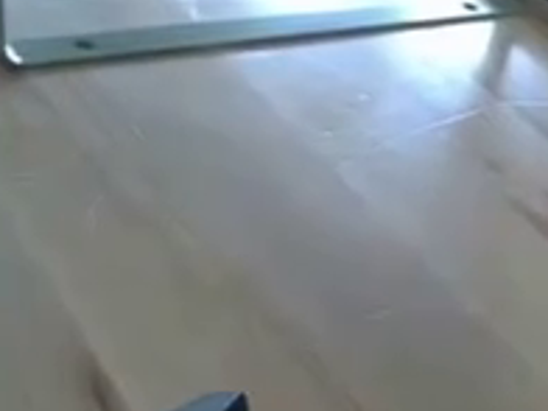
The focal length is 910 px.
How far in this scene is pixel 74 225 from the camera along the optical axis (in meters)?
0.249

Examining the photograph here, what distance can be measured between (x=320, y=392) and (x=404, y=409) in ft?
0.065

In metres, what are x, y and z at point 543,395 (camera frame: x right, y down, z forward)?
(0.067, 0.047, 0.215)

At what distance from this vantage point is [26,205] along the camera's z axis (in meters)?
0.253

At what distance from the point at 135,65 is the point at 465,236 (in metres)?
0.127

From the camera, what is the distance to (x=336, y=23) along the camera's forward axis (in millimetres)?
374

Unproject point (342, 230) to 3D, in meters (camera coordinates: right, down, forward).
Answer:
(0.020, 0.007, 0.262)

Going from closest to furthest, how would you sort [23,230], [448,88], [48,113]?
[23,230]
[48,113]
[448,88]

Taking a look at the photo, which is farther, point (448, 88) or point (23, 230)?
point (448, 88)

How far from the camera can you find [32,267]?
0.767 ft

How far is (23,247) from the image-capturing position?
0.785 feet

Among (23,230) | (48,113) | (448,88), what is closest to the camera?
(23,230)

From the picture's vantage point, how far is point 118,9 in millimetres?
355

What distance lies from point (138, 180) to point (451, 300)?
0.094m

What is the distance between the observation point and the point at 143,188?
266 millimetres

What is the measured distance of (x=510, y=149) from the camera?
31.5cm

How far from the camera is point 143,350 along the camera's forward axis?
0.704ft

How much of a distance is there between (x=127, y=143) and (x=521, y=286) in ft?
0.402

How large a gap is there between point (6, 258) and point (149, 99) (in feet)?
0.289

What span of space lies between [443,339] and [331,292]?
0.032m

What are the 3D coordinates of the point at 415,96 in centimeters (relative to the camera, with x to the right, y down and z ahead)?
(5.3, -4.0, 33.8)

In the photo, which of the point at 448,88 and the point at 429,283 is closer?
the point at 429,283
